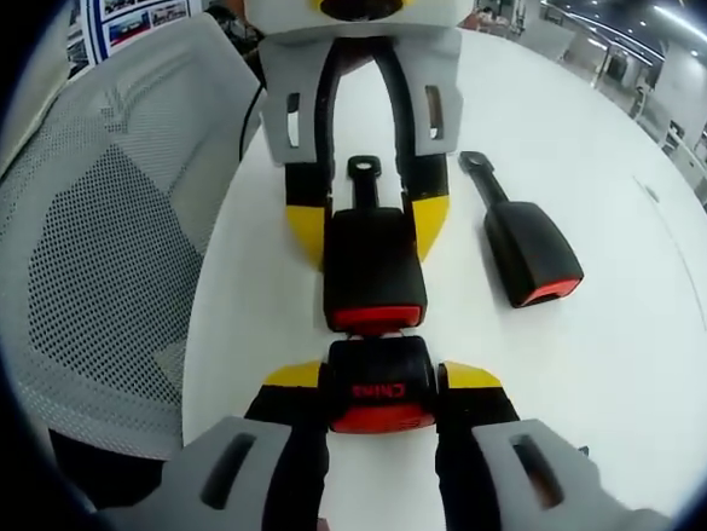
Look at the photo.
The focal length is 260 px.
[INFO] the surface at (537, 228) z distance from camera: 13.5cm
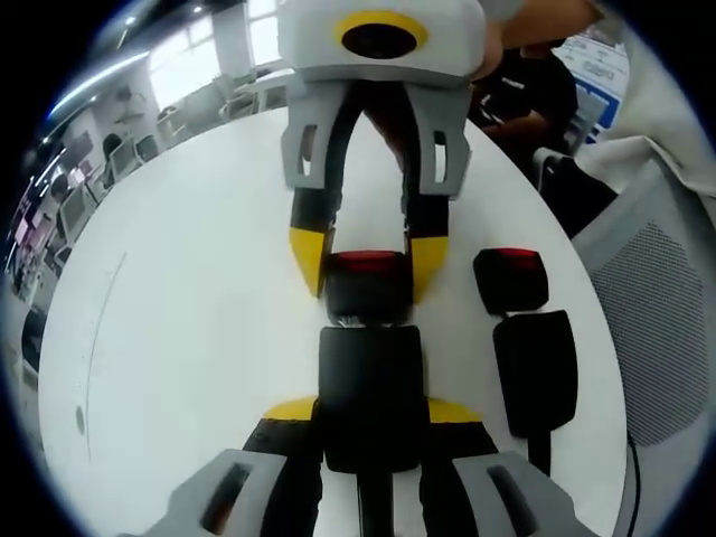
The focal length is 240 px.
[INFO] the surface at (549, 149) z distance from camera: 50.6cm
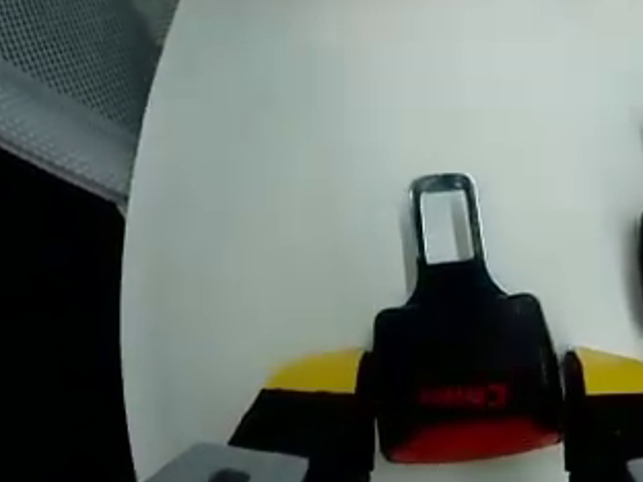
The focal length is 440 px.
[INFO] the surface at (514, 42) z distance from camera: 16.0cm
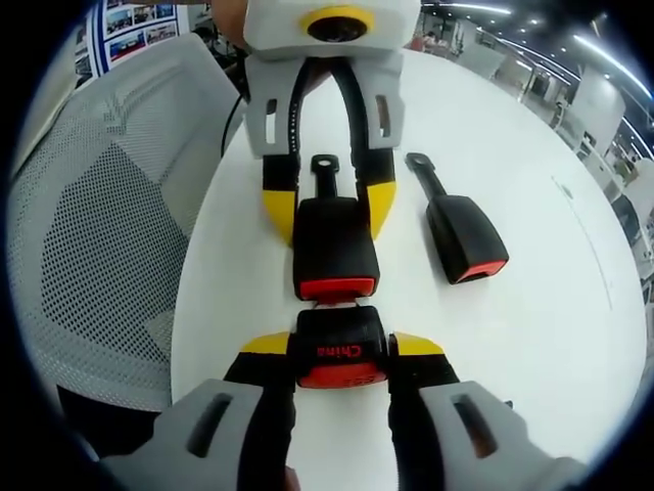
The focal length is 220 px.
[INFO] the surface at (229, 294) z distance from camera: 14.0cm
